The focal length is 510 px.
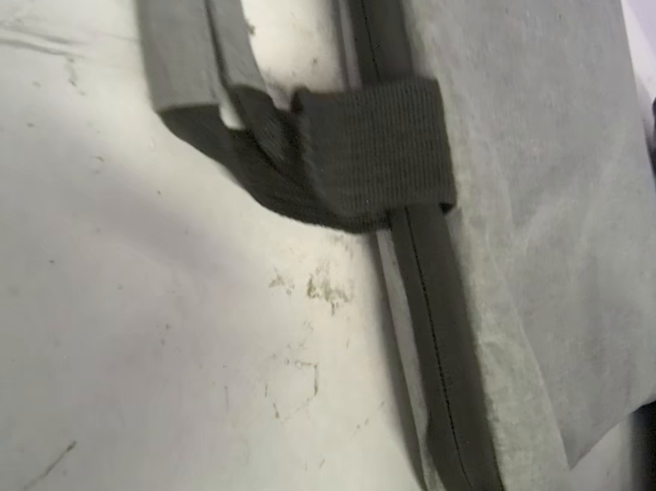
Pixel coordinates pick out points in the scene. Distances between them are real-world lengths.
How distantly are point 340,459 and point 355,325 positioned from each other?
0.139ft

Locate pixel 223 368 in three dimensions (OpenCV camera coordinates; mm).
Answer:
(-31, 33, 144)

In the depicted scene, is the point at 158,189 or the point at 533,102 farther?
the point at 533,102

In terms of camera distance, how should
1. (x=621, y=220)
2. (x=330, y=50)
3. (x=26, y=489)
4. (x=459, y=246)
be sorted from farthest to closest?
(x=621, y=220)
(x=330, y=50)
(x=459, y=246)
(x=26, y=489)

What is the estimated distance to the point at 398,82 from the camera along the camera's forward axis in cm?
17.8

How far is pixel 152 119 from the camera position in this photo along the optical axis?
5.51 inches

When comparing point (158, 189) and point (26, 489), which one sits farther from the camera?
point (158, 189)

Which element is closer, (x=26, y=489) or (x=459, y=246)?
(x=26, y=489)

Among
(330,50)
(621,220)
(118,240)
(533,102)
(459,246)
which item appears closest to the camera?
(118,240)

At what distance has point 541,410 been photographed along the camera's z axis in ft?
0.631

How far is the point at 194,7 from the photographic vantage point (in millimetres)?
151

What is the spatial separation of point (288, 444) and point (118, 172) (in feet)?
0.298

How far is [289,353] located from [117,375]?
0.056 metres

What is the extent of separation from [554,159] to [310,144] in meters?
0.137

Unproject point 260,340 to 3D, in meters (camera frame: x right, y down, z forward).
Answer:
(-0.021, 0.027, 0.155)

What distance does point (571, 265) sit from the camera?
0.758ft

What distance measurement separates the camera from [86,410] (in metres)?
0.116

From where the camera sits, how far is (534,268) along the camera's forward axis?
0.210 metres

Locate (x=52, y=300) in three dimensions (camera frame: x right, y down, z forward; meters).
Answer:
(-0.066, 0.012, 0.114)

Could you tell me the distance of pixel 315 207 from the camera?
169mm

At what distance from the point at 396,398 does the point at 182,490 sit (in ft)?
0.290

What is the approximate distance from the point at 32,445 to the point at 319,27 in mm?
162

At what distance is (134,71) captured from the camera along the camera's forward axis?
139mm
